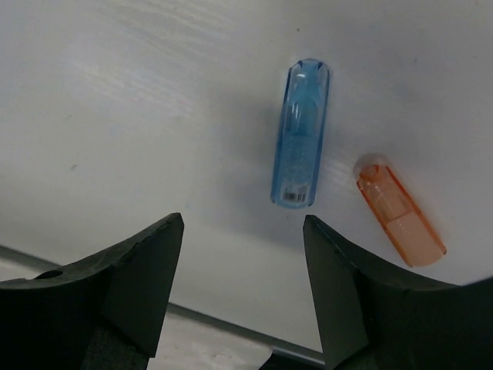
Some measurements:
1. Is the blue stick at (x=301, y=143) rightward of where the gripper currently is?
yes
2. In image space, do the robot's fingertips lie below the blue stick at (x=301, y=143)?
Yes.
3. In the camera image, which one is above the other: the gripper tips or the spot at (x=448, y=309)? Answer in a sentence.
In the camera image, the gripper tips are above the spot at (x=448, y=309).
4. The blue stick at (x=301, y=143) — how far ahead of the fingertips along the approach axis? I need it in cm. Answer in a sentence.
Moving straight along its axis, the tool tip reaches the level of the blue stick at (x=301, y=143) after 3.8 cm.
